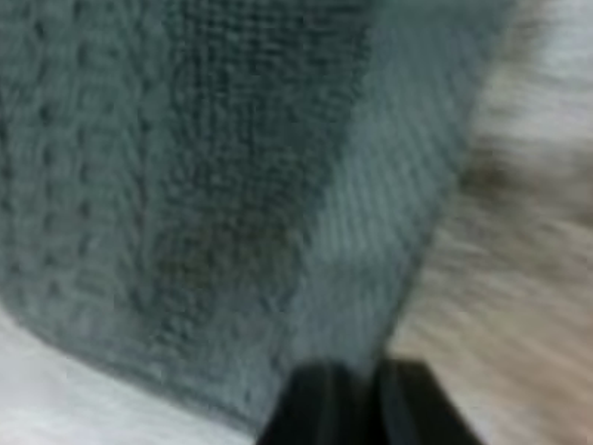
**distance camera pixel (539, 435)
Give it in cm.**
Maybe 14.5 centimeters.

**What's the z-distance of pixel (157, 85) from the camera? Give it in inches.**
Estimated at 5.2 inches.

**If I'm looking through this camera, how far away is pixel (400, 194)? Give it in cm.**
Maybe 12.6 centimeters.

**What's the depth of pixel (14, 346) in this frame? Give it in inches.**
I'd estimate 7.7 inches.

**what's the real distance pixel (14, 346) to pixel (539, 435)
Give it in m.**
Around 0.111 meters, point to point.

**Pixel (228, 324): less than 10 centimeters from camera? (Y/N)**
N.

